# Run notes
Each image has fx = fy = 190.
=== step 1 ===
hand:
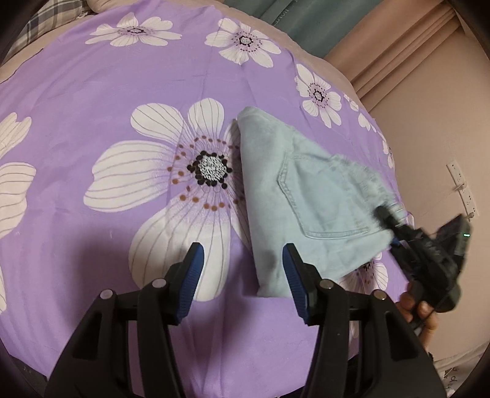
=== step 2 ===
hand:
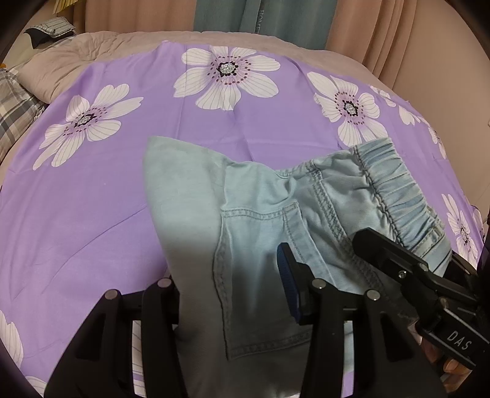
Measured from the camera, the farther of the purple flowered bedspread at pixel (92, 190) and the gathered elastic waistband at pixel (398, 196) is the purple flowered bedspread.
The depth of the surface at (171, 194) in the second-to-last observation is 15.2 cm.
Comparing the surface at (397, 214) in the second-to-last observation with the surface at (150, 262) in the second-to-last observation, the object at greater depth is the surface at (397, 214) in the second-to-last observation.
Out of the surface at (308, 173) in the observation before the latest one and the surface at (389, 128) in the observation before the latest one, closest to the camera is the surface at (308, 173) in the observation before the latest one.
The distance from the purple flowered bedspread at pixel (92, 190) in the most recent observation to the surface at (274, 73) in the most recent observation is 38.0 cm.
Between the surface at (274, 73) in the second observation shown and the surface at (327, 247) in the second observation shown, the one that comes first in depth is the surface at (327, 247) in the second observation shown.
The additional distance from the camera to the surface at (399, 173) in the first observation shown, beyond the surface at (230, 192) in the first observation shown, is 85.6 cm.
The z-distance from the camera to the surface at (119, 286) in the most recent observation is 11.1 cm.
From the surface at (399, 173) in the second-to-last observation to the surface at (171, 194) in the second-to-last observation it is 149.6 cm.
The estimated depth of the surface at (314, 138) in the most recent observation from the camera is 26.4 cm.
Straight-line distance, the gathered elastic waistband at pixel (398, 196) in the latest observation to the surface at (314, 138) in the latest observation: 18.3 cm.
